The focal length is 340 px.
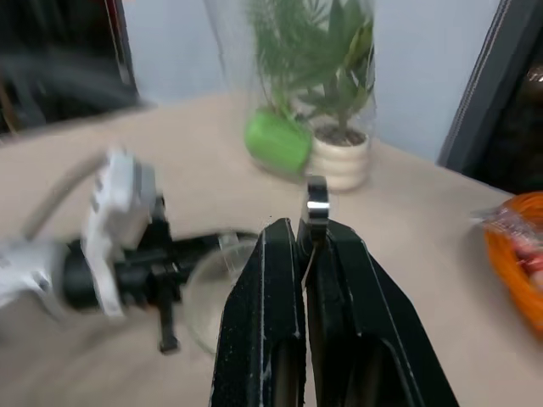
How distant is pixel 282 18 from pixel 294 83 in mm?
74

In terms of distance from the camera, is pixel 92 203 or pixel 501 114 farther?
pixel 501 114

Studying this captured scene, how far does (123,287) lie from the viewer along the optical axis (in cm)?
21.9

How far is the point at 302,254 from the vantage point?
0.08 meters

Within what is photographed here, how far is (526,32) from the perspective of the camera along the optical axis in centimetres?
57.9

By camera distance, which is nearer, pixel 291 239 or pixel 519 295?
pixel 291 239

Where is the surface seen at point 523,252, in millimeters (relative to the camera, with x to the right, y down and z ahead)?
(247, 48, 319)

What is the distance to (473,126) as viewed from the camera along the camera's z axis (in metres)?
0.67

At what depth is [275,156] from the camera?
0.46 metres

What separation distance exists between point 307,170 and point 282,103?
0.10 meters

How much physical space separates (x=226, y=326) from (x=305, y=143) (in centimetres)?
41.0

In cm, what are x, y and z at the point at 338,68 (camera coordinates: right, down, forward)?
(8.2, -15.7, 38.5)

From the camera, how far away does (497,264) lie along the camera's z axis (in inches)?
12.22

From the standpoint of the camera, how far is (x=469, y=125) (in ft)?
2.22

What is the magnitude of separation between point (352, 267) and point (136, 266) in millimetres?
192

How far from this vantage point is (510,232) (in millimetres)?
333

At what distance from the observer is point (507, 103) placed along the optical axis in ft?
2.24

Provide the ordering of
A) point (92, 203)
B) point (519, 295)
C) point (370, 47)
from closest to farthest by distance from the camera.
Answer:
point (92, 203), point (519, 295), point (370, 47)

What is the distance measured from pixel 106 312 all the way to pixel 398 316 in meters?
0.20

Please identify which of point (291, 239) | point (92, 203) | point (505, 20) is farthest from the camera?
point (505, 20)

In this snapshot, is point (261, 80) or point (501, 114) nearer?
point (261, 80)

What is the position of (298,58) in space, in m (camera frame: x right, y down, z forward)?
(0.035, -0.172, 0.393)

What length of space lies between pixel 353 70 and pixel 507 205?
231 mm
